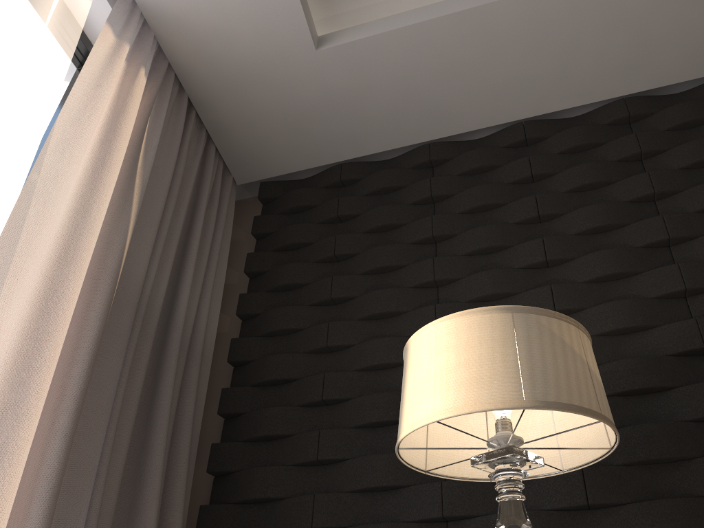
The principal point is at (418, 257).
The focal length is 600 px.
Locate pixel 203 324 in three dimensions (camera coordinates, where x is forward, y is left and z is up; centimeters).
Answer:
(224, 80, -25)

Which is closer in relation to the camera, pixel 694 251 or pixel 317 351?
pixel 694 251

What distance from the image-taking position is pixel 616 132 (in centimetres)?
234

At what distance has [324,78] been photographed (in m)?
2.30

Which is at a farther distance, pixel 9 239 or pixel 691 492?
pixel 691 492

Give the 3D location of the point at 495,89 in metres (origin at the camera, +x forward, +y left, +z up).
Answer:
(2.35, -0.30, 0.66)

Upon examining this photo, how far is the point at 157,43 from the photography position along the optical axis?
87.2 inches

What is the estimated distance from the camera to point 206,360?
2.25 m

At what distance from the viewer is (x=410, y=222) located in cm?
237

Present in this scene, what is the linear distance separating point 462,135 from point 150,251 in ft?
4.54

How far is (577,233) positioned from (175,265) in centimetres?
145

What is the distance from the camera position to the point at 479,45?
2.19 m

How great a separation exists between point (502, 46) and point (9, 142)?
157 centimetres

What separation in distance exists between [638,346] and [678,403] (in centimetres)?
21

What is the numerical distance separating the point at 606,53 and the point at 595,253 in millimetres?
771

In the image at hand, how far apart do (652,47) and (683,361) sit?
1161mm

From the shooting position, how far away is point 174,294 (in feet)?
6.92

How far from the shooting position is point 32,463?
136 centimetres

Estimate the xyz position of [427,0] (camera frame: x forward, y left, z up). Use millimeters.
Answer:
(2241, -36, 955)

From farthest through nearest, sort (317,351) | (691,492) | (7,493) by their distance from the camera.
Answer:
(317,351) > (691,492) > (7,493)

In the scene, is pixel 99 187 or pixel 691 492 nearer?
pixel 691 492

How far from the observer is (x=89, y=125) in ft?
5.61

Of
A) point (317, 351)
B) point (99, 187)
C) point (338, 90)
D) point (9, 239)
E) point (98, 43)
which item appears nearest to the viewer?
point (9, 239)
